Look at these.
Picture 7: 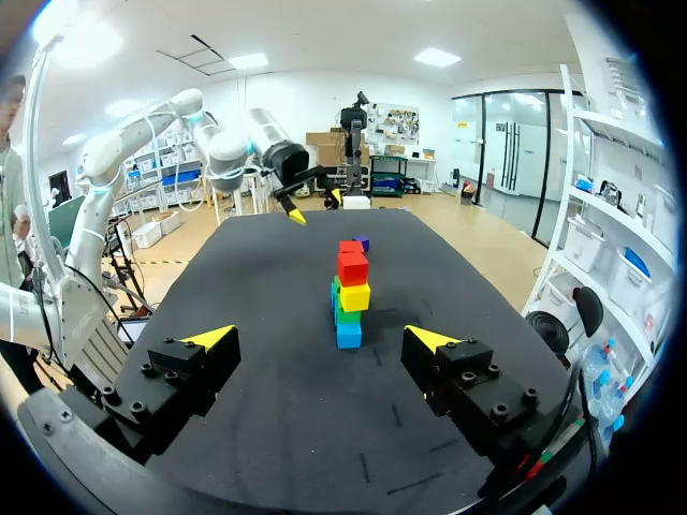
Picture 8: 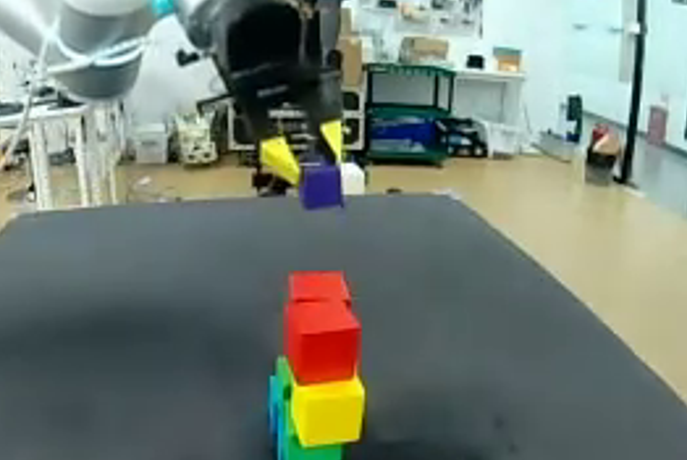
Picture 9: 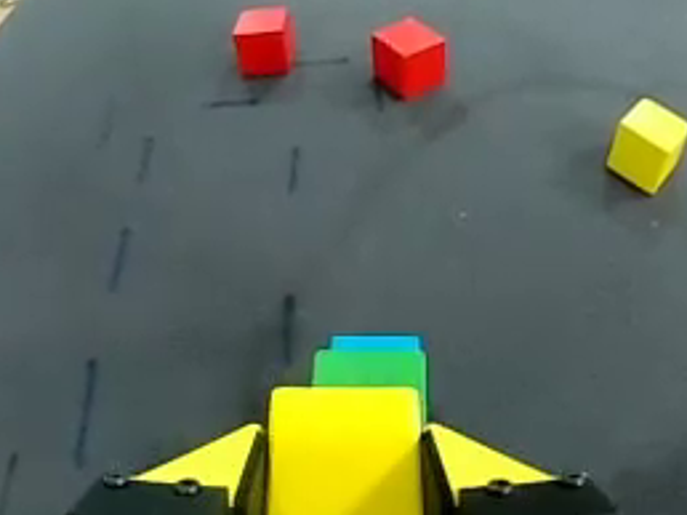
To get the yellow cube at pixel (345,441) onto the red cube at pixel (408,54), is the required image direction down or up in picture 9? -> up
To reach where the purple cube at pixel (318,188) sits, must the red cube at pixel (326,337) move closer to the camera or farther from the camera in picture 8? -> farther
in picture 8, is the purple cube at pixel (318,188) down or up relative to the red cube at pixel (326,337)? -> up
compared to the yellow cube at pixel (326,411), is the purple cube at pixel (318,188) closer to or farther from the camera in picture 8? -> farther
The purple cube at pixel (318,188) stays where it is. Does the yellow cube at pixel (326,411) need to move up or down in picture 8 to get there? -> up
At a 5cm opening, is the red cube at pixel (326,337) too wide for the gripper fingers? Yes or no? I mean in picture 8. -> No.
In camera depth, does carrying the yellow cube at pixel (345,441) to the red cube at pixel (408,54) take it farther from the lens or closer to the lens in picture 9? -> farther
